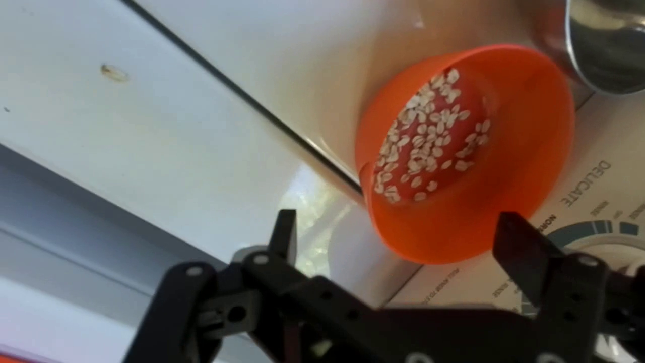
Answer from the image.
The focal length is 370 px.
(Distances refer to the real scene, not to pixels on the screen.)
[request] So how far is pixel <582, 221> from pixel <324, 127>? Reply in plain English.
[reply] They're about 154 millimeters apart.
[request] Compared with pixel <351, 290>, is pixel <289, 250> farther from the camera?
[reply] no
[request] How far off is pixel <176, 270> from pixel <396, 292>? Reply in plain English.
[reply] It comes to 207 millimeters.
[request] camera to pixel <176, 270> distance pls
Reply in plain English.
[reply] It's roughly 107 millimeters from the lens.
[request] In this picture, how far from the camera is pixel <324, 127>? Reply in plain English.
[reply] Estimated at 205 millimeters.
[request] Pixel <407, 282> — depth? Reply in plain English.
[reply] Somewhere near 275 millimeters.
